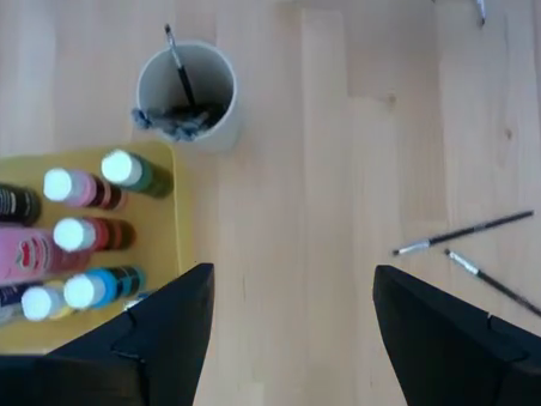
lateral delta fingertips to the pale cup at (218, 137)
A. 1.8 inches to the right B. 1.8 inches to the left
B
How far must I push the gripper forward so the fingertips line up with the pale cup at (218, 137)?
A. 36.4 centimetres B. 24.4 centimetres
B
